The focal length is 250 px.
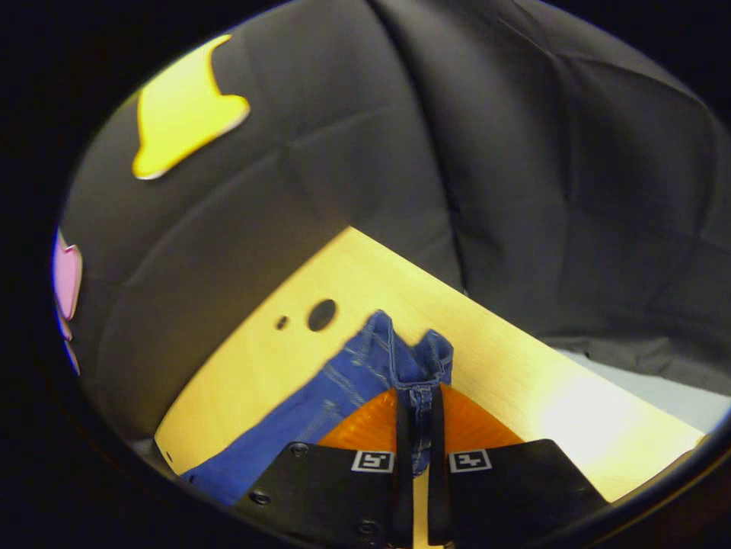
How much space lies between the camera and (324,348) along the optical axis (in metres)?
0.343

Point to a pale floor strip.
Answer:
[655, 393]

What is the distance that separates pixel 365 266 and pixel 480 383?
284 mm

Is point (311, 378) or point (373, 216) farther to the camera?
point (373, 216)

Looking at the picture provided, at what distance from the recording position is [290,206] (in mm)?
401

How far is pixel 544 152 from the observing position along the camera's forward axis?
0.877ft

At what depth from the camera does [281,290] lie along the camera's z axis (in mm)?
492

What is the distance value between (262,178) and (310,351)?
315 millimetres

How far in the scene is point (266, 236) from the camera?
16.12 inches

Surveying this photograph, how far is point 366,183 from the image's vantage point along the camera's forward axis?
17.66 inches

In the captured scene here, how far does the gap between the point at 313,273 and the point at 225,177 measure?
0.887 feet

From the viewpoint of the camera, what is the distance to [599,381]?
142 mm

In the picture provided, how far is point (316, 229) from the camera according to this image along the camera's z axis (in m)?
0.462

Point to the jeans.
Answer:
(381,358)

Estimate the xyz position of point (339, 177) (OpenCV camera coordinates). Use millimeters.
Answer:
(-53, -200, 414)

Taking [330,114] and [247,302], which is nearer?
[330,114]

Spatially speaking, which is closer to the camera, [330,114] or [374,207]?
[330,114]

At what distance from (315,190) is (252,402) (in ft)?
1.393

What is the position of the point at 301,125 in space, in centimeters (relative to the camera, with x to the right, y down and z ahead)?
(-11.5, -26.1, 30.7)
